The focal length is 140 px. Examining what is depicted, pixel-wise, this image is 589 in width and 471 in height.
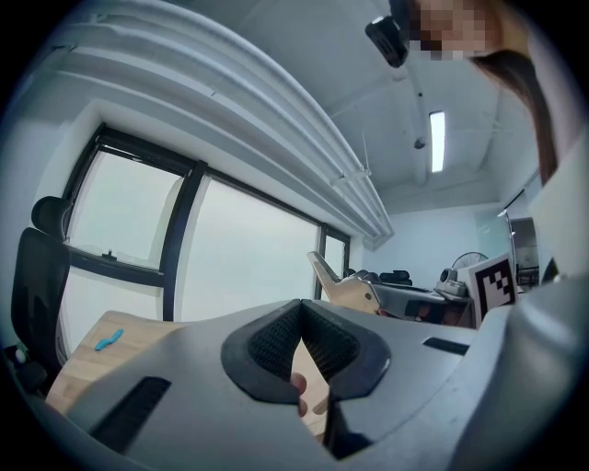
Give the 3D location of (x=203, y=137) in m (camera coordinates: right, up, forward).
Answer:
(-0.575, 0.603, 0.669)

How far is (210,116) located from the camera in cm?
68.0

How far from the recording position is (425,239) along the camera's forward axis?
2264 millimetres

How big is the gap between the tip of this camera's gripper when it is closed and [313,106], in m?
0.945

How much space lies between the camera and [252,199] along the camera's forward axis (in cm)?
128.3

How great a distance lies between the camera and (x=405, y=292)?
130mm

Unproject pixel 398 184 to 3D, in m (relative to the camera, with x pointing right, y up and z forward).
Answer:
(2.527, 1.217, 2.852)

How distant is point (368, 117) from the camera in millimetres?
1540

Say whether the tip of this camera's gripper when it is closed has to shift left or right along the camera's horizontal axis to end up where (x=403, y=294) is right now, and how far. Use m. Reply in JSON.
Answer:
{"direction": "right", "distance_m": 0.116}

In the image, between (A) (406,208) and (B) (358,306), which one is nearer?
(B) (358,306)

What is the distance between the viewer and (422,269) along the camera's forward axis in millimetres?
2173

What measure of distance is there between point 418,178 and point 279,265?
139.00 inches

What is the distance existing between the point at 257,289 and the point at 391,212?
328.0 cm

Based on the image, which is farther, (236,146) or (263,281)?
(263,281)

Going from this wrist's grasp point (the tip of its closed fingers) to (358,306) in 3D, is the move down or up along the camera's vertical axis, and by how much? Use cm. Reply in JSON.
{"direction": "down", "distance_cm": 3.7}

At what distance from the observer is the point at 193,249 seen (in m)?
0.904

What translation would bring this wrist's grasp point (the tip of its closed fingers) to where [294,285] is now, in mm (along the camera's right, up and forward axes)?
(-32, -557, 1460)

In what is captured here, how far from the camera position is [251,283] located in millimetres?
1214

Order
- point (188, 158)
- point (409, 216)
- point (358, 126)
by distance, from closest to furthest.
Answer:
point (188, 158) < point (358, 126) < point (409, 216)

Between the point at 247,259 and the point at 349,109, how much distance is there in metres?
2.335

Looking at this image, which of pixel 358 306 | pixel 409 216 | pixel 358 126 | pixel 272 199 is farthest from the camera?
pixel 409 216

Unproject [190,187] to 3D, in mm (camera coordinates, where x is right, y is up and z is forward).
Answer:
(-752, 332, 818)

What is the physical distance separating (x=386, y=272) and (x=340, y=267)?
3.234 ft

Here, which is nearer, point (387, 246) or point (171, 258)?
point (171, 258)

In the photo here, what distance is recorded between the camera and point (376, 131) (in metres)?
1.728

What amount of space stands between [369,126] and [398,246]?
2.429 metres

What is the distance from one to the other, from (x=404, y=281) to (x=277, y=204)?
2.338 m
